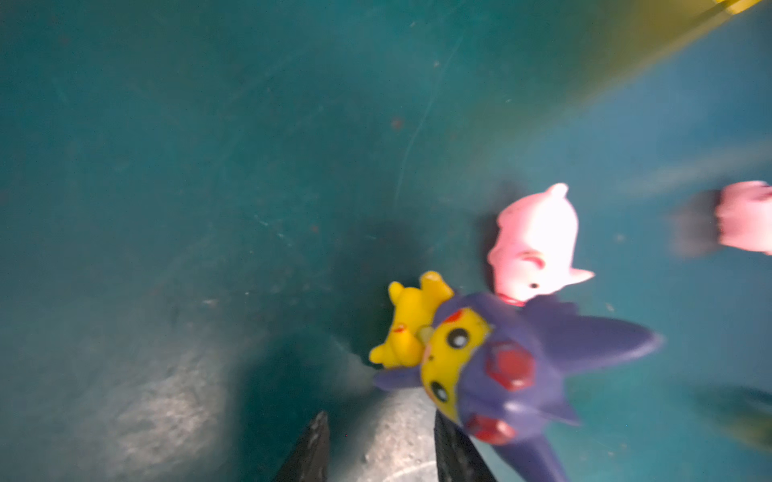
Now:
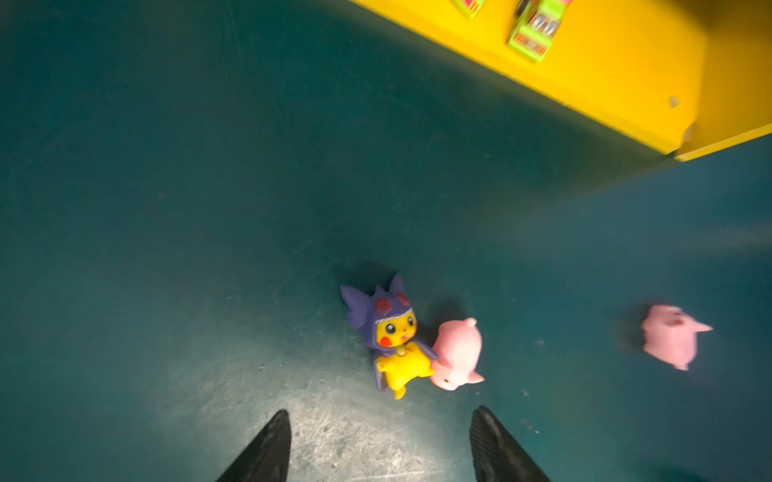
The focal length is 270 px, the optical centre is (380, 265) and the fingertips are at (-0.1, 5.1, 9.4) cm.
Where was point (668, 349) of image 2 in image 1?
[758, 232]
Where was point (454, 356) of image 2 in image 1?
[543, 244]
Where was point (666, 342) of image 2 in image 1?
[755, 223]
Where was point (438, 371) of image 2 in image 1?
[519, 273]
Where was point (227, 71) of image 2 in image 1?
out of view
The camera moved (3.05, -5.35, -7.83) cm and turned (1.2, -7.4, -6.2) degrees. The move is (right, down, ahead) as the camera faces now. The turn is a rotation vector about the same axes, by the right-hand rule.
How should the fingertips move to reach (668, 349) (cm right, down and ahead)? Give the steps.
Same point in image 1: (758, 232)
Lens distortion: small
Without the rotation = (758, 232) rotated by (-1.2, 7.4, 6.2) degrees = (886, 283)
Parallax in x = 886 - 668 = 218 px
Pixels from centre = 886 - 380 = 506 px
Depth = (focal length × move right - pixels from centre × move ahead) / parallax = (270 × 3.05 - 506 × (-7.83)) / 218 = (823.5 - (-3961.98)) / 218 = 4785.48 / 218 = 22.0 cm
Right of the camera ≈ 23.6 cm
Down from the camera ≈ 6.3 cm
From the fingertips = (right, down, depth) - fingertips = (23.6, 6.3, 22.0) - (-0.1, 5.1, 9.4) = (23.7, 1.2, 12.6) cm
Between the fingers? no
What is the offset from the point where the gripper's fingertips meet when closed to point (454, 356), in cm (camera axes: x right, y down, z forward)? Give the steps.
Same point in image 1: (543, 244)
Lens distortion: small
Without the rotation = (543, 244) rotated by (-1.2, 7.4, 6.2) degrees = (596, 269)
Parallax in x = 596 - 454 = 142 px
Pixels from centre = 596 - 380 = 216 px
Depth = (focal length × move right - pixels from centre × move ahead) / parallax = (270 × 3.05 - 216 × (-7.83)) / 142 = (823.5 - (-1691.28)) / 142 = 2514.78 / 142 = 17.7 cm
Right of the camera ≈ 4.9 cm
Down from the camera ≈ 5.5 cm
From the fingertips = (right, down, depth) - fingertips = (4.9, 5.5, 17.7) - (-0.1, 5.1, 9.4) = (5.0, 0.4, 8.3) cm
Between the fingers? no
